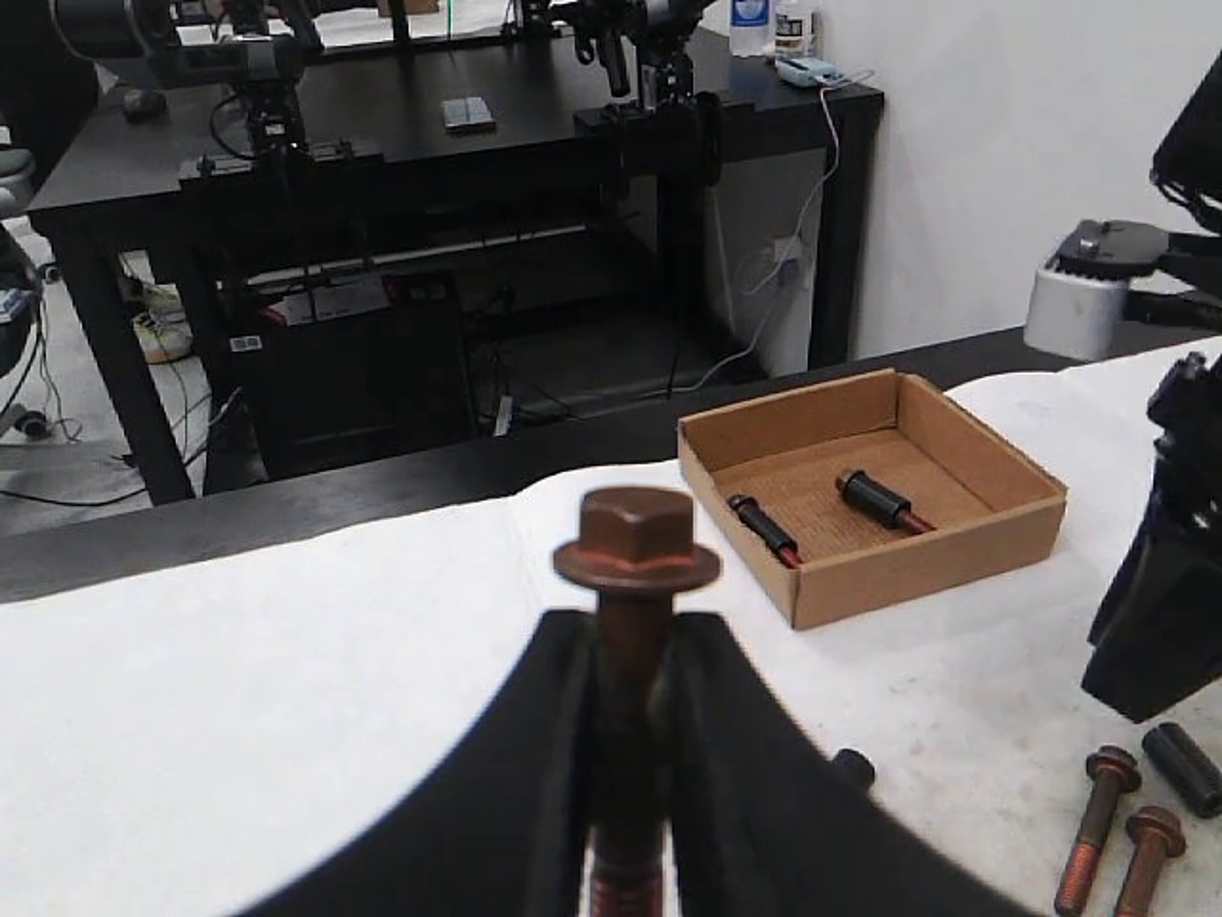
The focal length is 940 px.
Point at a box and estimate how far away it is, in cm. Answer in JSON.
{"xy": [778, 449], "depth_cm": 59.9}
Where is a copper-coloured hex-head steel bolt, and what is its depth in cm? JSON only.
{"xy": [1114, 768], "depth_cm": 37.5}
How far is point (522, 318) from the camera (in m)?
2.335
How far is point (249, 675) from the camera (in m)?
0.462
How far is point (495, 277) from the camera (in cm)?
258.0
